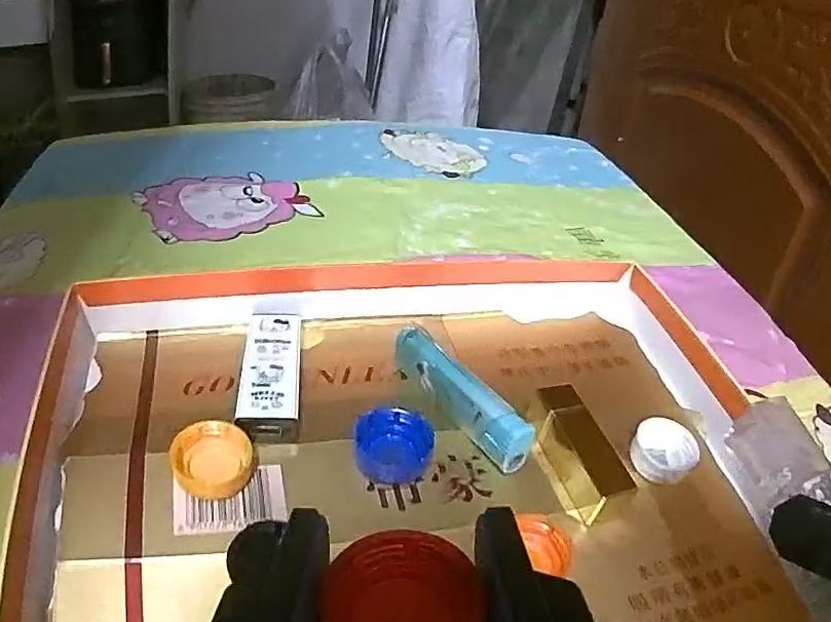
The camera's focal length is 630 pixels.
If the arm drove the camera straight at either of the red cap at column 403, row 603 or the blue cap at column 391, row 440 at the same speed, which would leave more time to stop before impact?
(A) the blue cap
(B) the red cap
(A)

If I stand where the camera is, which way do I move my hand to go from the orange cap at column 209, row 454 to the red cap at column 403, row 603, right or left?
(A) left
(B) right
(B)

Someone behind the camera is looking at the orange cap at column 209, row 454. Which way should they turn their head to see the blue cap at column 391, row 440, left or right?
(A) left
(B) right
(B)

